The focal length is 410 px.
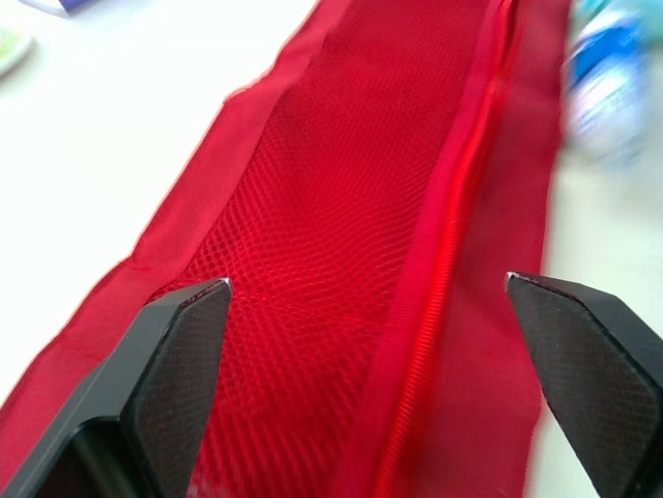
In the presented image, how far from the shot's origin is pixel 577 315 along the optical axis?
74mm

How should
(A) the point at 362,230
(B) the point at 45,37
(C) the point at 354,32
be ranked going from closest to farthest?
(A) the point at 362,230 → (C) the point at 354,32 → (B) the point at 45,37

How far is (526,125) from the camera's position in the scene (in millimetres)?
197

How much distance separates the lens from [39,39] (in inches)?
13.75

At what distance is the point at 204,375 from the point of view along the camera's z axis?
0.083m

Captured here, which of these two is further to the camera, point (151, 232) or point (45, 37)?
point (45, 37)

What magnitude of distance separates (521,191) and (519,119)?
0.140ft

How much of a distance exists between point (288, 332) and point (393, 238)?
0.188 ft

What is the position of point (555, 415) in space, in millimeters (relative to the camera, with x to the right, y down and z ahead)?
(45, 34, 83)

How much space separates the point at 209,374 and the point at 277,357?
50 millimetres

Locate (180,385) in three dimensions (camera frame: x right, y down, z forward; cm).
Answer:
(-2.7, 2.3, 7.0)

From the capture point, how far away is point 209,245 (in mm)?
170

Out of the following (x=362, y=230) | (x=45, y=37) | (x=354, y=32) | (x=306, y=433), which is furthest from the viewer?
(x=45, y=37)

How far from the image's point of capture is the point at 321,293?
151 mm

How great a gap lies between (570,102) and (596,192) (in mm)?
46

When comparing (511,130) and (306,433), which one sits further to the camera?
(511,130)

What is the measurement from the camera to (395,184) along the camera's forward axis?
0.598 feet

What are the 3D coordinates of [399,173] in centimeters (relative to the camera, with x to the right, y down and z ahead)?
(3.0, -3.5, 18.6)

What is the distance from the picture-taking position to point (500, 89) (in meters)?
0.205

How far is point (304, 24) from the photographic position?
27.3 centimetres

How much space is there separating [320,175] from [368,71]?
0.275 ft
